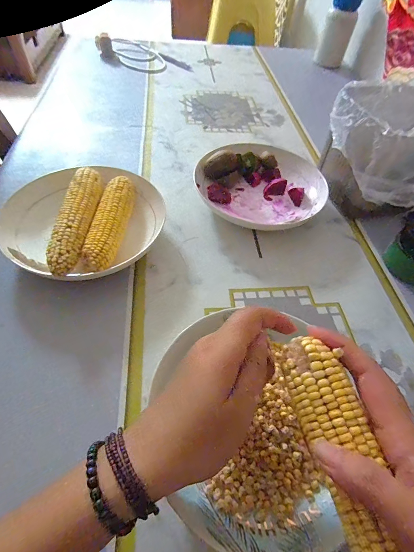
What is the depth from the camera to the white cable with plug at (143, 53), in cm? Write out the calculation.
Edges: (94, 42), (191, 70)
True size across the line of sight ≈ 28.5 cm
Apparent size = √((191 - 94)² + (70 - 42)²) = 101 px
Focal length ≈ 300 px
Depth = focal length · true size / apparent size = 300 · 28.5 / 101 = 84.7 cm
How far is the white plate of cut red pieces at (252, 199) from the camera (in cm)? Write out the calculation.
Edges: (195, 169), (325, 204)
True size across the line of sight ≈ 22.7 cm
Apparent size = √((325 - 195)² + (204 - 169)²) = 135 px
Depth = focal length · true size / apparent size = 300 · 22.7 / 135 = 50.4 cm
